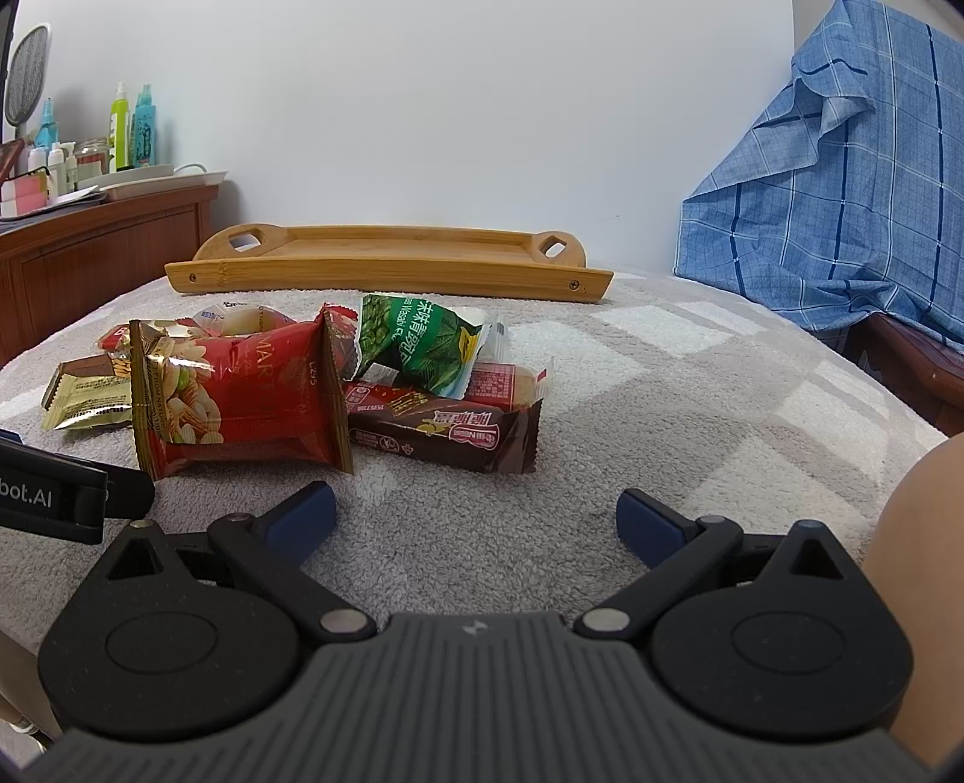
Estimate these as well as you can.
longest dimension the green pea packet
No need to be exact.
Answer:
58 mm
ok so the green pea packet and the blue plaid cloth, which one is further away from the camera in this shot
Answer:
the blue plaid cloth
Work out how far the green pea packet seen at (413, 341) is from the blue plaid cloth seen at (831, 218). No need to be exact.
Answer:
770 mm
